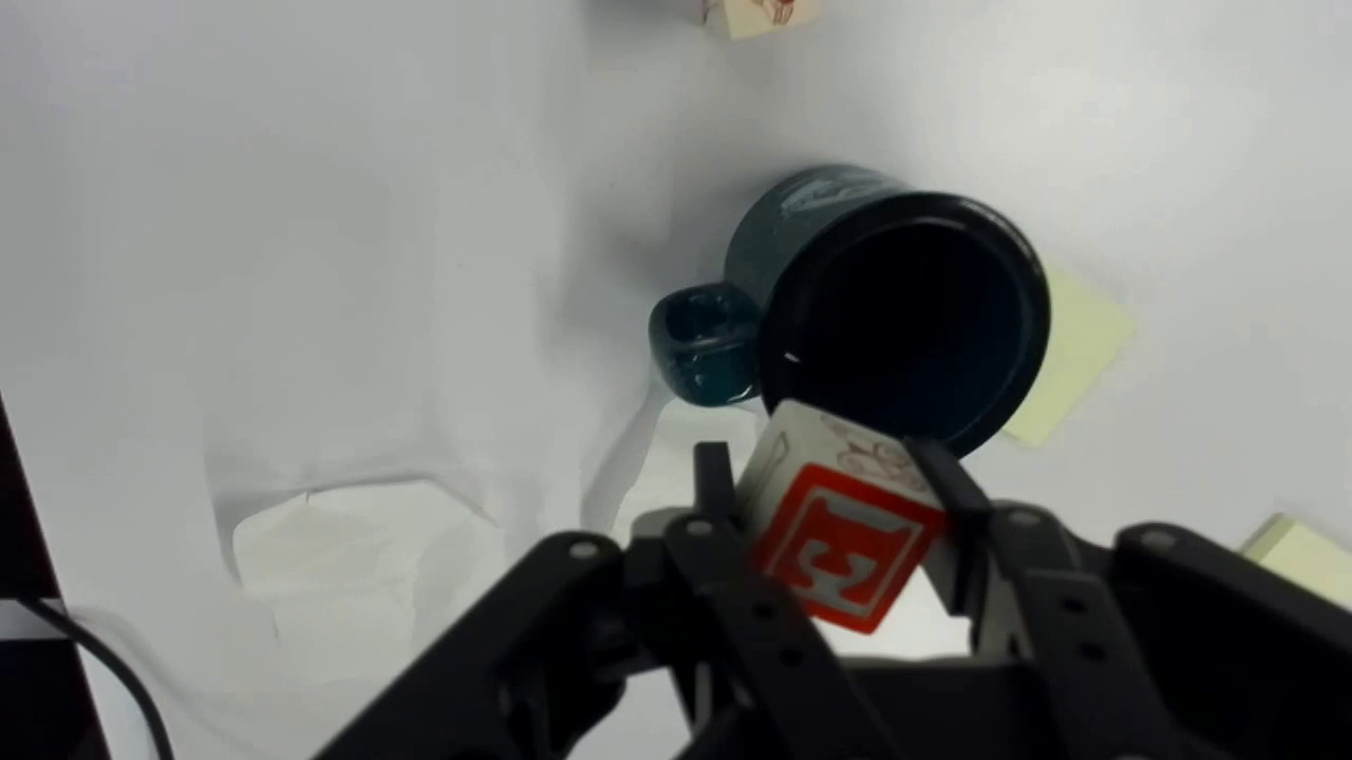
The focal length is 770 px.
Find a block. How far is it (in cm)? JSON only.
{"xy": [838, 502], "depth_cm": 14.1}
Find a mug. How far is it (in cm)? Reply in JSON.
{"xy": [875, 312], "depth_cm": 30.8}
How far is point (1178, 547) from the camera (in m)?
0.117
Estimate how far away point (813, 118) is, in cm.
31.6
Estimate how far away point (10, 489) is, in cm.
37.3
